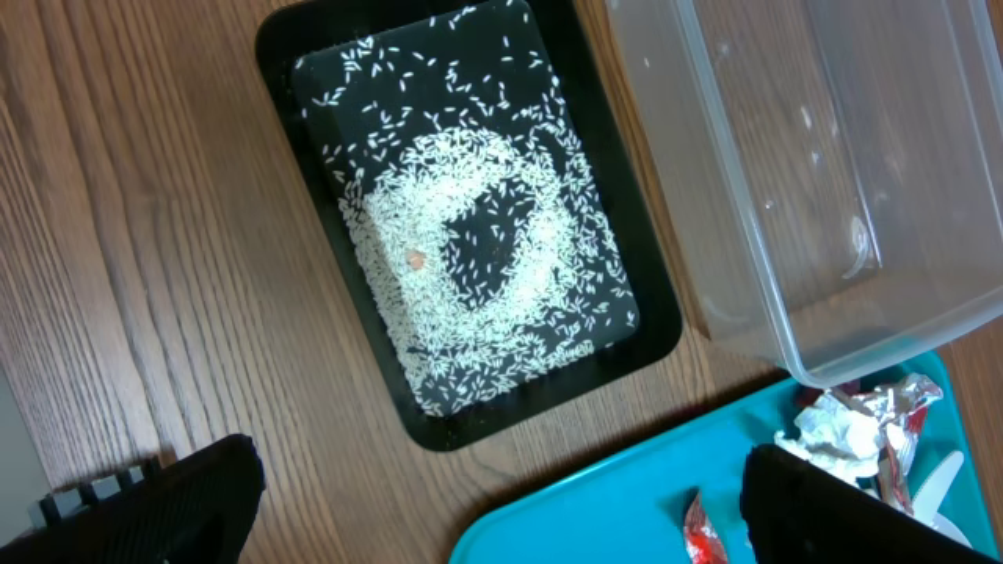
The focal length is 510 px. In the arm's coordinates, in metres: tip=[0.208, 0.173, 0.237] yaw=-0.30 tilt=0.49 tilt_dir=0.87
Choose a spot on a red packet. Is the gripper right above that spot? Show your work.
Red packet: pixel (695, 524)
Where the gripper would land: (424, 332)
Gap right in the image ≈ 0.192 m
Gap up in the image ≈ -0.140 m
Image right, in the arm's axes = (cos(yaw), sin(yaw)) = (cos(-0.30), sin(-0.30)) = (0.955, -0.296)
Image up, in the arm's axes = (-sin(yaw), cos(yaw)) = (0.296, 0.955)
Move = gap right · image right + gap up · image up = 0.192 · (0.955, -0.296) + (-0.140) · (0.296, 0.955) = (0.142, -0.191) m
Target = tip + move = (0.208, 0.173) + (0.142, -0.191) = (0.350, -0.018) m
Distance to move = √(0.142² + (-0.191)²) = 0.238 m
Lined up (within 0.02 m)? 0.238 ≥ 0.02, so no
